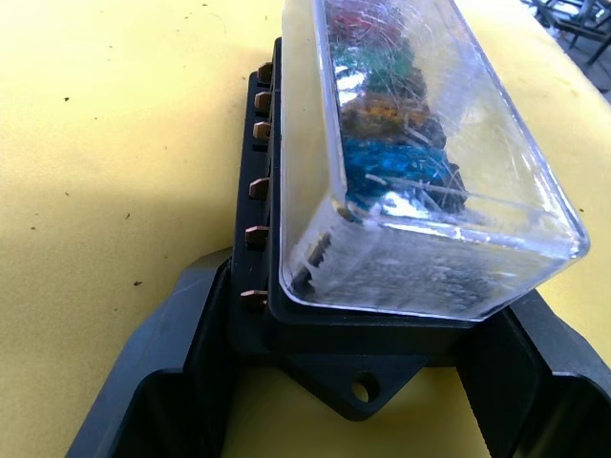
I want to know how far the spot at pixel (x=244, y=327) is from the black plastic block at (x=278, y=316).
=> 0.5 in.
I want the one farther from the camera, the black plastic block at (x=278, y=316) or the spot at pixel (x=183, y=266).
=> The spot at pixel (x=183, y=266).
I want to know how far the spot at pixel (x=175, y=26) is from the camera.
=> 6.5 in.
distance from camera to the spot at pixel (x=244, y=327)?
=> 2.8 in.
